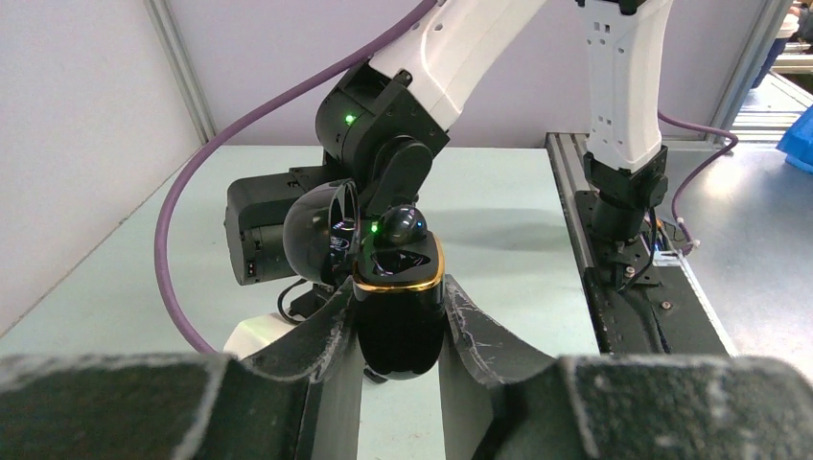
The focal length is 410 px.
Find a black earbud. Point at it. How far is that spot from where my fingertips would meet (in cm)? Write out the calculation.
Where the fingertips would meet: at (404, 283), depth ≈ 14.9 cm
Black earbud: at (402, 227), depth ≈ 9.7 cm
Forward = object depth − fingertip depth = 9.7 − 14.9 = -5.2 cm
Right of the fingertips ≈ 0.0 cm
Down from the fingertips ≈ -2.0 cm
Distance = √(forward² + right² + down²) = √((-5.2)² + 0.0² + (-2.0)²) = 5.6 cm
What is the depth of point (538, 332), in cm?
46.5
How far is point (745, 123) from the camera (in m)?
0.811
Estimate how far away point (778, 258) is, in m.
0.527
